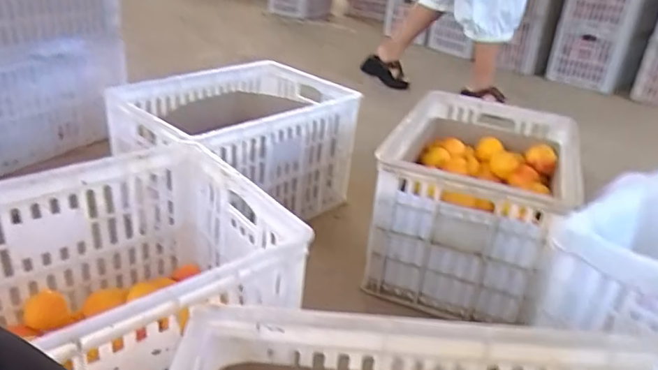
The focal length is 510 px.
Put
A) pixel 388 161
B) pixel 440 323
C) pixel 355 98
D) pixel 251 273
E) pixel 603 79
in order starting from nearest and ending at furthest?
1. pixel 440 323
2. pixel 251 273
3. pixel 388 161
4. pixel 355 98
5. pixel 603 79

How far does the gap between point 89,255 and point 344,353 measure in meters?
0.502

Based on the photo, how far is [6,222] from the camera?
72.1 centimetres

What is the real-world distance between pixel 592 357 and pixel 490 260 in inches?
14.59

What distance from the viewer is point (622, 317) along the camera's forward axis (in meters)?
0.699

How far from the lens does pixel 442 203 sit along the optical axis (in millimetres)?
884

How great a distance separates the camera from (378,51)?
2.428m

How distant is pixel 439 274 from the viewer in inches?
37.98

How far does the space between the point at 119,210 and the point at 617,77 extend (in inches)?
91.31

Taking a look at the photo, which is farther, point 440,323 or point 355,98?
point 355,98

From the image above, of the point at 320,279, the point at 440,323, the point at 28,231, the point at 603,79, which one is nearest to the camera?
the point at 440,323

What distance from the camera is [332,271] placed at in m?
1.055

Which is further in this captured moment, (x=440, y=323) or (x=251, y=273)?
(x=251, y=273)

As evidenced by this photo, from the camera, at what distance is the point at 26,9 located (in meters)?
1.299

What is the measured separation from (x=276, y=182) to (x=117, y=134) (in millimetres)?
363

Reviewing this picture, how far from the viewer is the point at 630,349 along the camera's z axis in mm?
532

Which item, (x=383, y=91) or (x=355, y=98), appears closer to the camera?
(x=355, y=98)

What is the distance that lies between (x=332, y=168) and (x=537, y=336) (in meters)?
0.858

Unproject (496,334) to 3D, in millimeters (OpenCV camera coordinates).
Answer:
(174, 155, 527)

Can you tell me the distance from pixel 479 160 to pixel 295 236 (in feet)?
2.231

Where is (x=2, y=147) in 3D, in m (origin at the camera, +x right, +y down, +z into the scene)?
(-0.824, -0.094, 1.278)

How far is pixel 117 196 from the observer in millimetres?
813

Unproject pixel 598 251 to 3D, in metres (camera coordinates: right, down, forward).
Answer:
(0.385, 0.095, 0.723)
